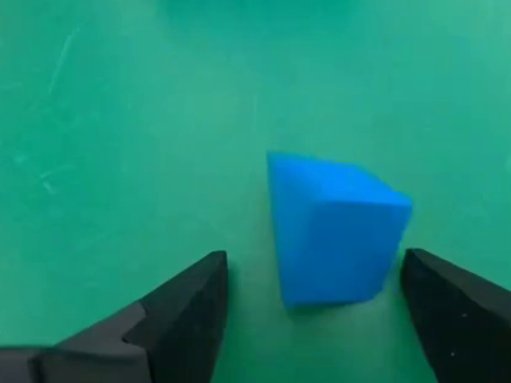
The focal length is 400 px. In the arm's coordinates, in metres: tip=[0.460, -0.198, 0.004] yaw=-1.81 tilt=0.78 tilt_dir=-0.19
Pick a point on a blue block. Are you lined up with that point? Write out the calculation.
Blue block: pixel (335, 232)
Spot straight below the gripper: (315, 266)
Offset right in the image ≈ 0.004 m
Offset up in the image ≈ 0.004 m
Image right, in the arm's axes = (cos(yaw), sin(yaw)) = (cos(-1.81), sin(-1.81)) = (-0.237, -0.972)
Image up, in the arm's axes = (-sin(yaw), cos(yaw)) = (0.972, -0.237)
Move = offset right · image right + offset up · image up = 0.004 · (-0.237, -0.972) + 0.004 · (0.972, -0.237) = (0.003, -0.005) m
Goal = tip + move = (0.460, -0.198) + (0.003, -0.005) = (0.463, -0.203) m
Distance to move = √(0.003² + (-0.005)²) = 0.006 m
Lined up (within 0.02 m)? 0.006 < 0.02, so yes
